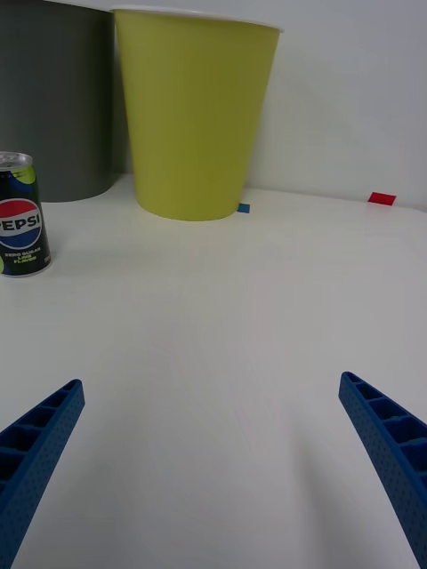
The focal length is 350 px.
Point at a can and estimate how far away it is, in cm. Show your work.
Position in the image: (22, 226)
Endpoints: (25, 155), (25, 274)
Size in pixels = 274 - 155 = 119 px
Physical size: about 10.8 cm
Distance = focal length * physical size / size in pixels = 350 * 10.8 / 119 = 31.8 cm
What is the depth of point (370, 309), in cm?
34.4
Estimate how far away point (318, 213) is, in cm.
55.5
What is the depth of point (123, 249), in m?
0.40
